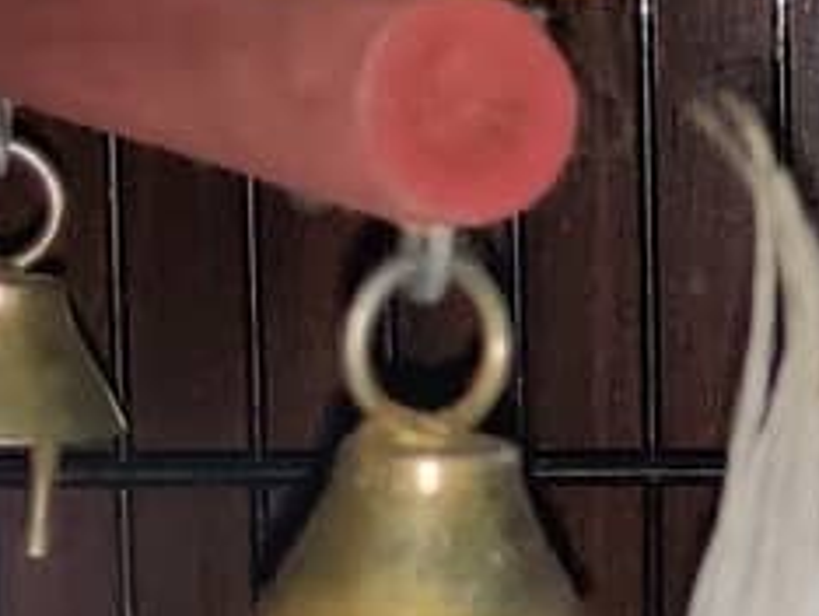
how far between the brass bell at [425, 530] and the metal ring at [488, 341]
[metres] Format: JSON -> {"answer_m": 0.016}
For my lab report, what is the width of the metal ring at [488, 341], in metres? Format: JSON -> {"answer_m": 0.013}
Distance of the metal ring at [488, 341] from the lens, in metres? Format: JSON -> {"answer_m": 0.343}
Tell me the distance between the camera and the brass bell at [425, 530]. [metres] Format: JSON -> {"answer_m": 0.346}
